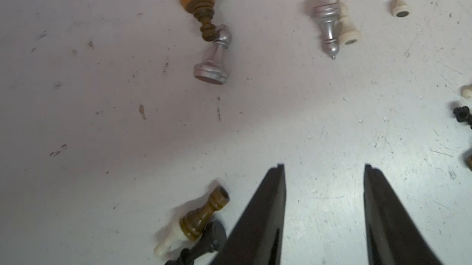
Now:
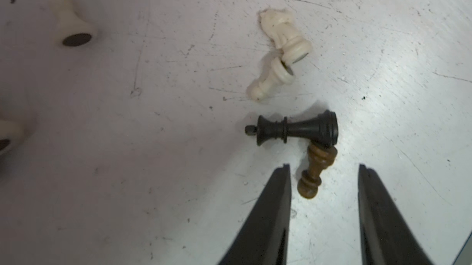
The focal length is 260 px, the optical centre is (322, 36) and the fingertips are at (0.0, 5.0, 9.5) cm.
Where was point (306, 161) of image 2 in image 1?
out of view
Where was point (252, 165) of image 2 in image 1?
[444, 131]
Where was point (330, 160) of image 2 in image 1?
out of view
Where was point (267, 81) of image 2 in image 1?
out of view
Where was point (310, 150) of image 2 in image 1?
out of view
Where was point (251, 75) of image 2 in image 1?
[464, 81]
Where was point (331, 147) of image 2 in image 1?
out of view
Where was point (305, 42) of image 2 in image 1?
out of view
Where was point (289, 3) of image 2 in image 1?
out of view
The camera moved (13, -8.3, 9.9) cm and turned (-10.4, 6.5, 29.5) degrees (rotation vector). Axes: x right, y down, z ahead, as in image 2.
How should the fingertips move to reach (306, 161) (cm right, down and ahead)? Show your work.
Same point in image 1: out of view, so can't triangulate
Depth by eye ≈ 14.5 cm
Right of the camera ≈ -0.9 cm
Down from the camera ≈ 6.5 cm
From the fingertips = (right, down, depth) - fingertips = (-0.9, 6.5, 14.5) - (0.0, 5.0, 9.5) = (-0.9, 1.5, 5.0) cm
Between the fingers? no
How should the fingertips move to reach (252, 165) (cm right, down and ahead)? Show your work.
Same point in image 1: (444, 131)
Lens distortion: small
Corrected for the turn = (444, 131) rotated by (10.4, -6.5, -29.5) degrees = (425, 20)
Parallax in x = 425 - 252 = 173 px
Pixels from centre = 425 - 322 = 103 px
Depth = (focal length × move right - pixels from centre × move ahead) / parallax = (260 × 13 - 103 × 9.9) / 173 = (3380 - 1019.7) / 173 = 2360.3 / 173 = 13.6 cm
Right of the camera ≈ -3.7 cm
Down from the camera ≈ 6.3 cm
From the fingertips = (right, down, depth) - fingertips = (-3.7, 6.3, 13.6) - (0.0, 5.0, 9.5) = (-3.7, 1.3, 4.1) cm
Between the fingers? no
